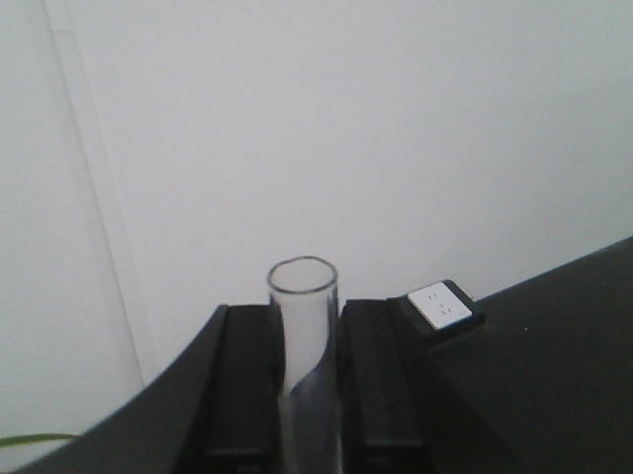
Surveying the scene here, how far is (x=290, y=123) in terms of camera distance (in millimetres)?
788

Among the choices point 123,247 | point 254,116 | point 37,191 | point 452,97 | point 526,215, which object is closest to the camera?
point 37,191

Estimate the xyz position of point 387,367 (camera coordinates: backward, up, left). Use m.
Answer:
(-0.091, -0.028, -0.015)

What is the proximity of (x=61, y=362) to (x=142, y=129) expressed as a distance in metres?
0.34

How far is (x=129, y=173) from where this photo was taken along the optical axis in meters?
0.68

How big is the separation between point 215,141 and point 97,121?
163 mm

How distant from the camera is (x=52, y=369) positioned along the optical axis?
65.9 centimetres

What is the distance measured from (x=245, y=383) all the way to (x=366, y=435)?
25 millimetres

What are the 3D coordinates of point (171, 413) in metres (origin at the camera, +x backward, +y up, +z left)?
(-0.075, -0.030, 0.021)

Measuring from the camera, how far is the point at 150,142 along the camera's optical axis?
0.69 m

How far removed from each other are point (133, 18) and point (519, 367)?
2.468 feet

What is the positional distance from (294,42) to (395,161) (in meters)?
0.28

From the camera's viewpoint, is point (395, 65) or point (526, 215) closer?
point (395, 65)

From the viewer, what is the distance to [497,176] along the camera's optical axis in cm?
101.2

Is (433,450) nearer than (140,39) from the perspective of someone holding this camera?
Yes

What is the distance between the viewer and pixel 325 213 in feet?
2.73

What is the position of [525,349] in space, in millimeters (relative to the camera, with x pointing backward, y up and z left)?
(-795, -216, -351)

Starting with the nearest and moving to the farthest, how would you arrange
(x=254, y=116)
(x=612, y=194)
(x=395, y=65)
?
1. (x=254, y=116)
2. (x=395, y=65)
3. (x=612, y=194)

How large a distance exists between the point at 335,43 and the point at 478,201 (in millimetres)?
433

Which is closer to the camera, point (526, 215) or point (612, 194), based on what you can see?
point (526, 215)

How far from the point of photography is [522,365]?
2.459 feet

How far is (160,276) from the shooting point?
714 mm

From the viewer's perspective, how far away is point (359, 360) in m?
0.09
